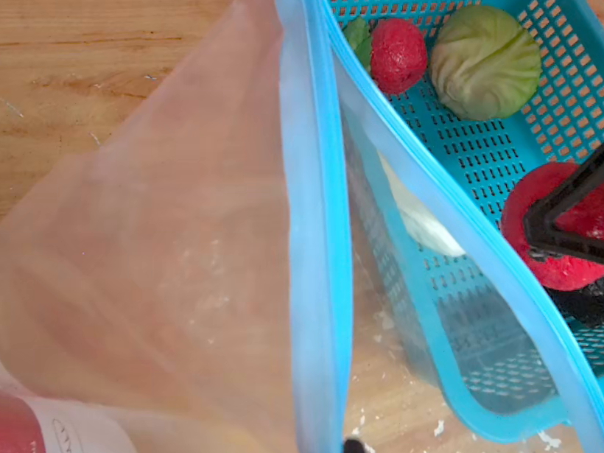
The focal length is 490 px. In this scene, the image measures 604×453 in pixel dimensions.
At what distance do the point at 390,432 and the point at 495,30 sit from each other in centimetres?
30.8

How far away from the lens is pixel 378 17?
0.44 meters

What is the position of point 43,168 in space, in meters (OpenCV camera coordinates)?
(-0.187, -0.041, 0.369)

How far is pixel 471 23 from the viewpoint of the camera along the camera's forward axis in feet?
1.33

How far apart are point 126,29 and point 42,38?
65mm

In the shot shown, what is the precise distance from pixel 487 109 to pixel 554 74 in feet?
0.28

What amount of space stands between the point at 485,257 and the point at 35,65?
1.305ft

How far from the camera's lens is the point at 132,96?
405mm

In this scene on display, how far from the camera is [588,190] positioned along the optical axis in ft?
0.69

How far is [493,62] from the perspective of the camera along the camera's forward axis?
0.40 metres

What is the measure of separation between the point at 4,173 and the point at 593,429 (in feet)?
1.24

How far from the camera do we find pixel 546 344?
4.64 inches

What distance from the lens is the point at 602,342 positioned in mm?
345

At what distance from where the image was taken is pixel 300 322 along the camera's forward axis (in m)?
0.09

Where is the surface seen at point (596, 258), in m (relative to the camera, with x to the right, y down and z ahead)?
(0.129, 0.012, 0.212)

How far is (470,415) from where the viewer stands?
0.26m

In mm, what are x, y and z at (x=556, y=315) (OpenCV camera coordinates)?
(60, 19, 115)

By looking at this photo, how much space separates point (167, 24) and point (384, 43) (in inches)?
7.62
